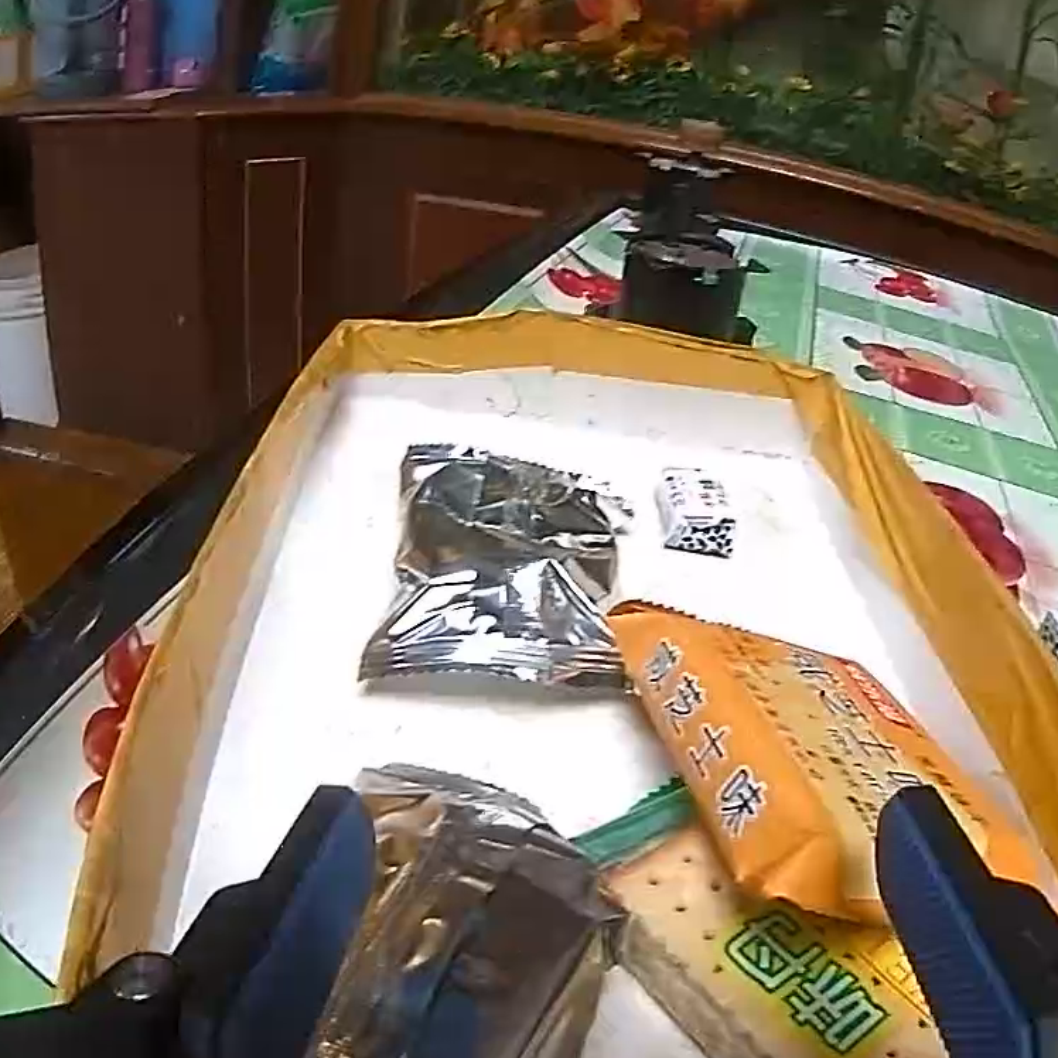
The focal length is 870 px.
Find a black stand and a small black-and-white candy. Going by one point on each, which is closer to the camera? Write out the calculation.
Black stand: at (683, 277), depth ≈ 37.4 cm
Small black-and-white candy: at (696, 509), depth ≈ 27.6 cm
Comparison: 27.6 < 37.4
Closer: small black-and-white candy
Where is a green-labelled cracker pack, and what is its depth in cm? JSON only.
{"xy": [815, 1016], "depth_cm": 13.6}
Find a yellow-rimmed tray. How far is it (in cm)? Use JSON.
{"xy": [207, 635], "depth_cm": 17.5}
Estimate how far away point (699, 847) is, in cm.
16.7
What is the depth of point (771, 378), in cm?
32.0
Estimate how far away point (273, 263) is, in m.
1.360
